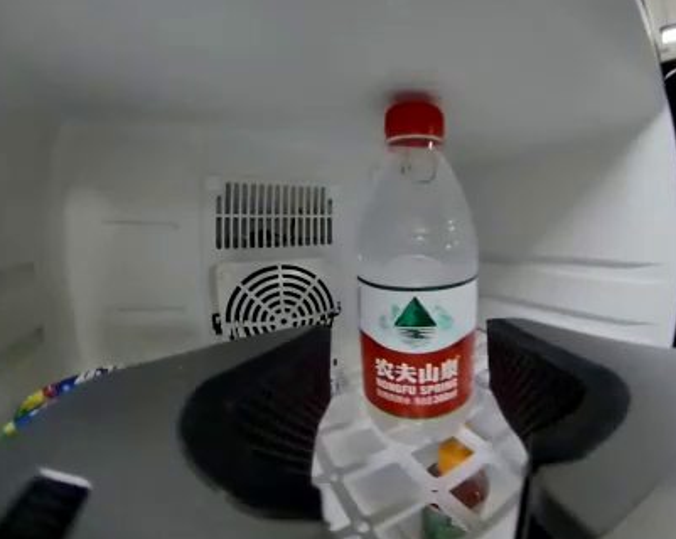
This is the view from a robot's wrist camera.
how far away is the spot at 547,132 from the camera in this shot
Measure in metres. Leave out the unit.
0.119

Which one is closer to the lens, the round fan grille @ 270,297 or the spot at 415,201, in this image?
spot at 415,201

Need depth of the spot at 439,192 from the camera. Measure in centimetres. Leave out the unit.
10.1

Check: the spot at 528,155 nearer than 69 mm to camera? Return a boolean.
False

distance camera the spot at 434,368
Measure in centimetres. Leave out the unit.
10.4

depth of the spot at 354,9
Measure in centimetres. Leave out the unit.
5.5

